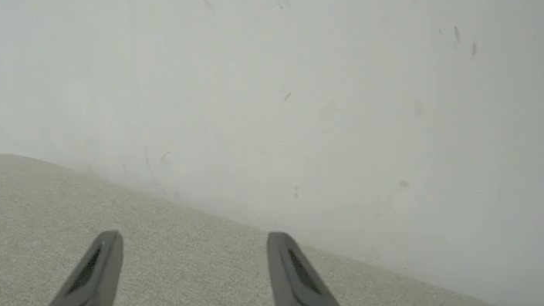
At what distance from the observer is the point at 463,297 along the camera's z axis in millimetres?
381

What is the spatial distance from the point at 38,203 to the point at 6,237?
79 millimetres

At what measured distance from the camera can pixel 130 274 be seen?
310 mm

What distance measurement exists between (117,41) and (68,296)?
56.1 centimetres

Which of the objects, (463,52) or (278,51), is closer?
(463,52)

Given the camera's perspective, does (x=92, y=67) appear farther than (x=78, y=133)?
No

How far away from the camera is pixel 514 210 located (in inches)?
17.29

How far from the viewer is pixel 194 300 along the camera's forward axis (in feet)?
0.972

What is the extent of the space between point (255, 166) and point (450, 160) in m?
0.232

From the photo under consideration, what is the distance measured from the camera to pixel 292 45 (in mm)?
467

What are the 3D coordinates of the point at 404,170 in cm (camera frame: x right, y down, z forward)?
(14.6, 2.2, 46.8)

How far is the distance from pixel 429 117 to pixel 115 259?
1.331 feet

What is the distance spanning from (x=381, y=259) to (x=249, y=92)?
0.904 feet

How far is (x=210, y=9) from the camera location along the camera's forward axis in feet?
1.604

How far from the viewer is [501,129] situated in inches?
16.53

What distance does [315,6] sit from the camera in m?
0.443

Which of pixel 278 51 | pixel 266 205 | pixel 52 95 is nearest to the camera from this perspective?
pixel 278 51

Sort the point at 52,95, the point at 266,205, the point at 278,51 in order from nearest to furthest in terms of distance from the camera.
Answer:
1. the point at 278,51
2. the point at 266,205
3. the point at 52,95

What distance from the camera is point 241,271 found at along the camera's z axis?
1.134 feet

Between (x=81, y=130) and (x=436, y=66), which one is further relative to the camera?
(x=81, y=130)

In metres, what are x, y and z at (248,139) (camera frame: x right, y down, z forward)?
(-0.034, -0.018, 0.534)

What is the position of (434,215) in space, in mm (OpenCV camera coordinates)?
(182, 73, 472)

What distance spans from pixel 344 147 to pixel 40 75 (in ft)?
1.836
